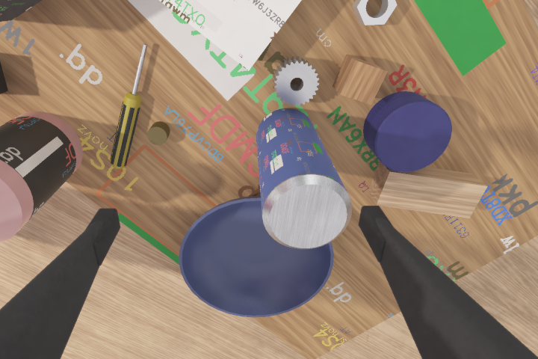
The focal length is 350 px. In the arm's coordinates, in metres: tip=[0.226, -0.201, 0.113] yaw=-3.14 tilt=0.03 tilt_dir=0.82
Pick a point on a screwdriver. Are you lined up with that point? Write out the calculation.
Screwdriver: at (128, 120)
Where the gripper would land: (242, 90)
Gap right in the picture ≈ -0.098 m
Gap up in the picture ≈ -0.023 m
Picture right, in the arm's axes = (cos(yaw), sin(yaw)) = (cos(-3.14), sin(-3.14)) = (-1.000, -0.002)
Picture up, in the arm's axes = (-sin(yaw), cos(yaw)) = (0.002, -1.000)
Move = gap right · picture right + gap up · picture up = -0.098 · (-1.000, -0.002) + (-0.023) · (0.002, -1.000) = (0.098, 0.023) m
Goal = tip + move = (0.226, -0.201) + (0.098, 0.023) = (0.324, -0.178) m
Length of the move = √(0.098² + 0.023²) = 0.101 m
Lined up (within 0.02 m)? 0.101 ≥ 0.02, so no
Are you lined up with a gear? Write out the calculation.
Gear: at (298, 88)
Where the gripper would land: (242, 90)
Gap right in the picture ≈ 0.046 m
Gap up in the picture ≈ 0.006 m
Picture right, in the arm's axes = (cos(yaw), sin(yaw)) = (cos(-3.14), sin(-3.14)) = (-1.000, -0.002)
Picture up, in the arm's axes = (-sin(yaw), cos(yaw)) = (0.002, -1.000)
Move = gap right · picture right + gap up · picture up = 0.046 · (-1.000, -0.002) + 0.006 · (0.002, -1.000) = (-0.046, -0.006) m
Goal = tip + move = (0.226, -0.201) + (-0.046, -0.006) = (0.180, -0.207) m
Length of the move = √((-0.046)² + (-0.006)²) = 0.046 m
Lined up (within 0.02 m)? 0.046 ≥ 0.02, so no
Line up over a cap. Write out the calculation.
Cap: at (158, 133)
Where the gripper would land: (242, 90)
Gap right in the picture ≈ -0.073 m
Gap up in the picture ≈ -0.034 m
Picture right, in the arm's axes = (cos(yaw), sin(yaw)) = (cos(-3.14), sin(-3.14)) = (-1.000, -0.002)
Picture up, in the arm's axes = (-sin(yaw), cos(yaw)) = (0.002, -1.000)
Move = gap right · picture right + gap up · picture up = -0.073 · (-1.000, -0.002) + (-0.034) · (0.002, -1.000) = (0.073, 0.034) m
Goal = tip + move = (0.226, -0.201) + (0.073, 0.034) = (0.299, -0.167) m
Length of the move = √(0.073² + 0.034²) = 0.081 m
Lined up before the move (within 0.02 m)? 0.081 ≥ 0.02, so no
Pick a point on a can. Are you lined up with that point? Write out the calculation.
Can: at (299, 182)
Where the gripper would land: (242, 90)
Gap right in the picture ≈ 0.032 m
Gap up in the picture ≈ -0.018 m
Picture right, in the arm's axes = (cos(yaw), sin(yaw)) = (cos(-3.14), sin(-3.14)) = (-1.000, -0.002)
Picture up, in the arm's axes = (-sin(yaw), cos(yaw)) = (0.002, -1.000)
Move = gap right · picture right + gap up · picture up = 0.032 · (-1.000, -0.002) + (-0.018) · (0.002, -1.000) = (-0.032, 0.018) m
Goal = tip + move = (0.226, -0.201) + (-0.032, 0.018) = (0.194, -0.183) m
Length of the move = √((-0.032)² + 0.018²) = 0.037 m
Lined up (within 0.02 m)? 0.037 ≥ 0.02, so no
